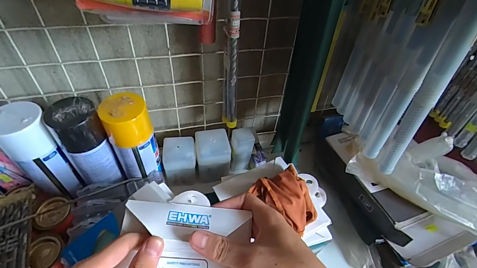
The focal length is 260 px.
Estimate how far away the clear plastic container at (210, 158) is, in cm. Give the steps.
Edges: (212, 129), (212, 181)
Real span ≈ 10.0 cm
Apparent span = 181 − 129 = 52 px
Depth = focal length × real span / apparent span = 260 × 10.0 / 52 = 50.0 cm
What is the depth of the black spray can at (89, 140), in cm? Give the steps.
Edges: (63, 98), (99, 183)
Real span ≈ 14.0 cm
Apparent span = √((99 − 63)² + (183 − 98)²) = 92 px
Depth = focal length × real span / apparent span = 260 × 14.0 / 92 = 39.6 cm
